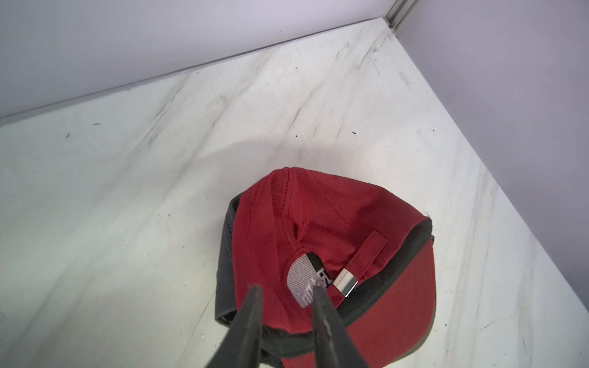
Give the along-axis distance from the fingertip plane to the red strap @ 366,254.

Around 0.096 m

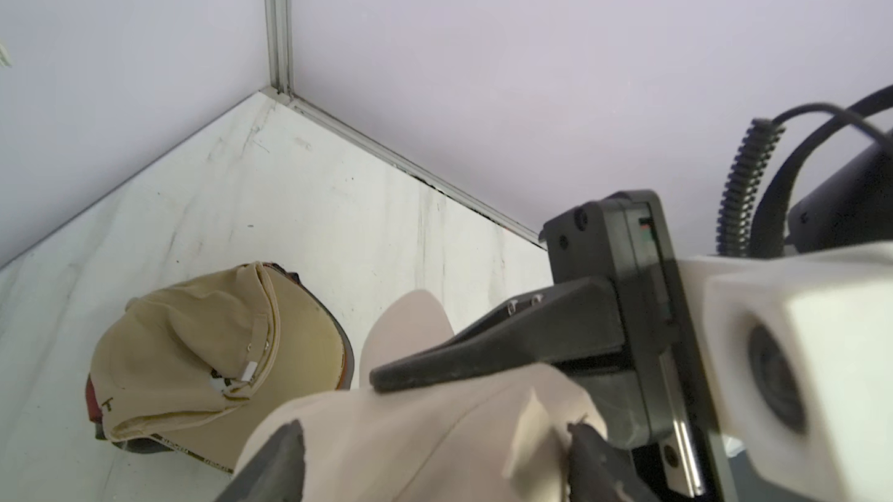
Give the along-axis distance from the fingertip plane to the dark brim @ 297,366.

Around 0.269 m

